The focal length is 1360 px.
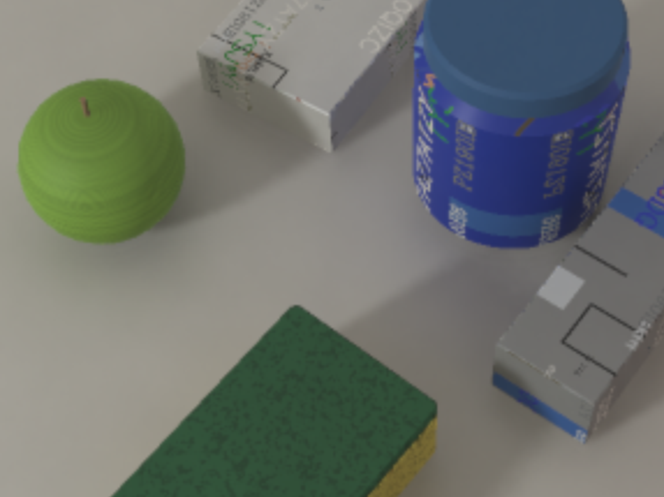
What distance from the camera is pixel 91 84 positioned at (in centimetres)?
57.4

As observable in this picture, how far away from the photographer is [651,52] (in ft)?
2.13

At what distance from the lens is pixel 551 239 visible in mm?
586

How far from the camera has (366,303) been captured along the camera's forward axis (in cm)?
58.2

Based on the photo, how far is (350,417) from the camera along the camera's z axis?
1.673ft

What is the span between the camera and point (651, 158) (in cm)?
57.2

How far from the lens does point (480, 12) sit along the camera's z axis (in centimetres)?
52.7

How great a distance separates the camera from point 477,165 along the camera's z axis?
54.2 cm

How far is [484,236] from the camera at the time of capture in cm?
58.3
